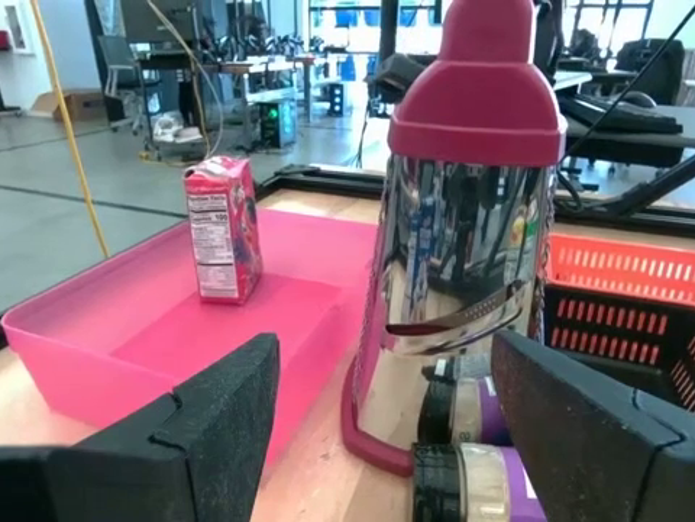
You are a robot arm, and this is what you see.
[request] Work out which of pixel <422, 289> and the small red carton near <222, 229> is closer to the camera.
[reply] pixel <422, 289>
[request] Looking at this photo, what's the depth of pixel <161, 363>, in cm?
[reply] 35.1
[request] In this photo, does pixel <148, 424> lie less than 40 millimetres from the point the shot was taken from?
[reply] nope
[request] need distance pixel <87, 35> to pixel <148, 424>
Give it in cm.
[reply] 563.4
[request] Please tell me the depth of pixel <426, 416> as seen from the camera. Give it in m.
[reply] 0.260
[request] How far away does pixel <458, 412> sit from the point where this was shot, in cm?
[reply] 25.7
